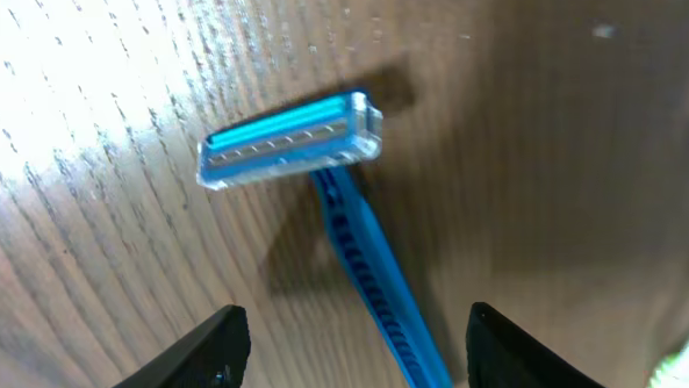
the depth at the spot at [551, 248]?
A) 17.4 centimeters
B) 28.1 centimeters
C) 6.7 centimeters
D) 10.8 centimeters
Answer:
D
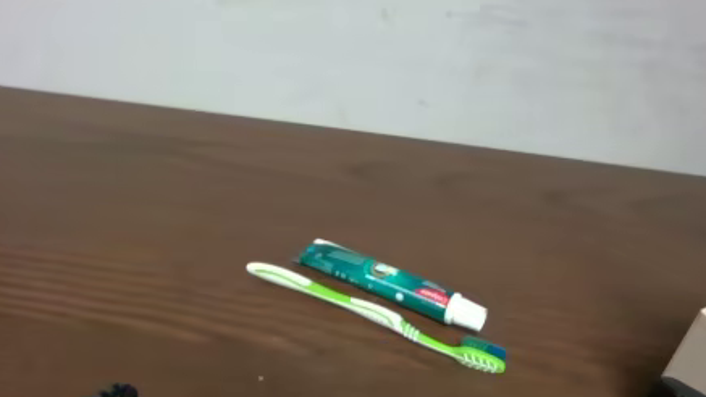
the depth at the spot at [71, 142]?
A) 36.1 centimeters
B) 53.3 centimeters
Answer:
B
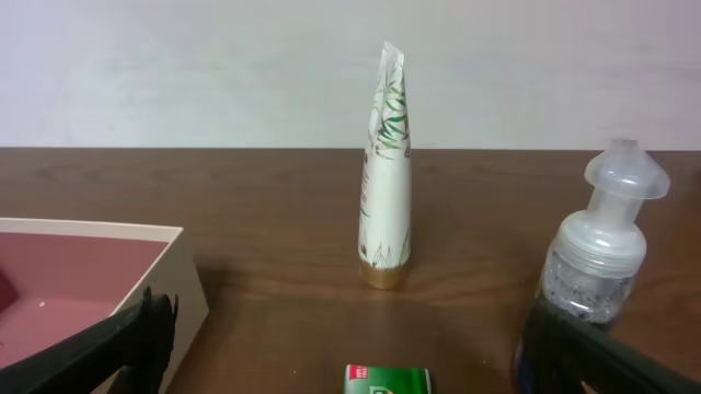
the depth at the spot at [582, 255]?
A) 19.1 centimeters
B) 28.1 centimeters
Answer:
A
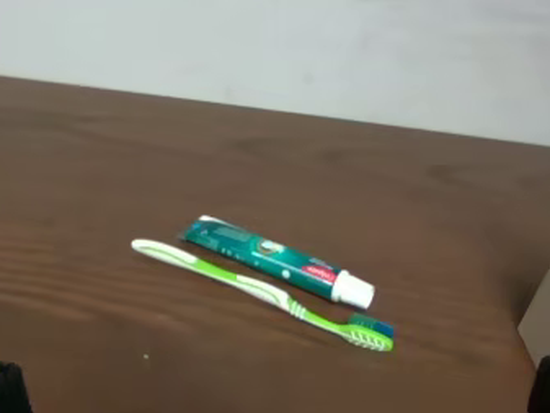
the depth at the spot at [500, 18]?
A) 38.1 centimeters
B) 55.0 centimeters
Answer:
B
